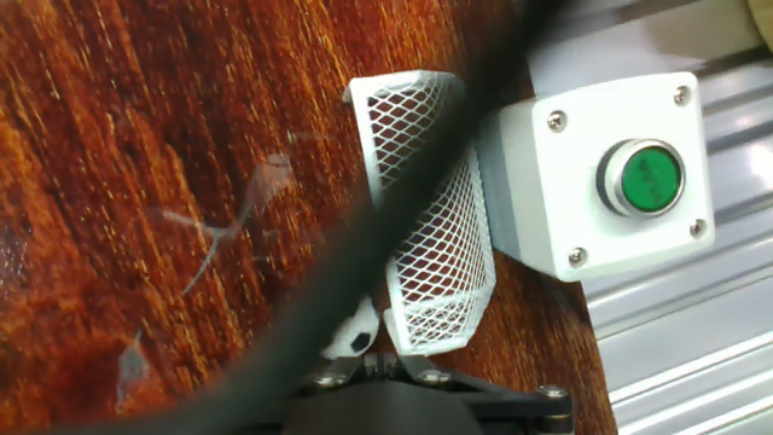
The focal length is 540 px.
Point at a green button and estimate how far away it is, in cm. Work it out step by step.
Pixel: (650, 170)
Opposite edges: (652, 148), (652, 212)
Size in pixels = 212 − 148 = 64 px
Actual size ≈ 2.3 cm
Distance from the camera = focal length × actual size / size in pixels = 540 × 2.3 / 64 = 19.4 cm
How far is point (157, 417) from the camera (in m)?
0.266
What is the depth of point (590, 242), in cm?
20.9
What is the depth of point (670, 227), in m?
0.214
